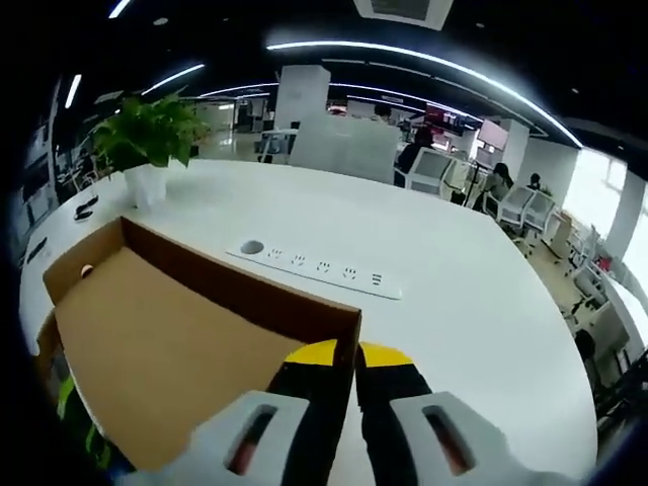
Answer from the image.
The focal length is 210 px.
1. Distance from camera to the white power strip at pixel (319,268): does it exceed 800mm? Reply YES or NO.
NO
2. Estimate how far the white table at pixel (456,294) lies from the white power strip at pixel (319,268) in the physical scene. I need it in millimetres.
Roughly 226mm
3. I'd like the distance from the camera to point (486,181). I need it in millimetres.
Roughly 2279mm
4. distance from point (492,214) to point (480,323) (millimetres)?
Roughly 2607mm
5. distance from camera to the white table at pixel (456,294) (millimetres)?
Roughly 309mm
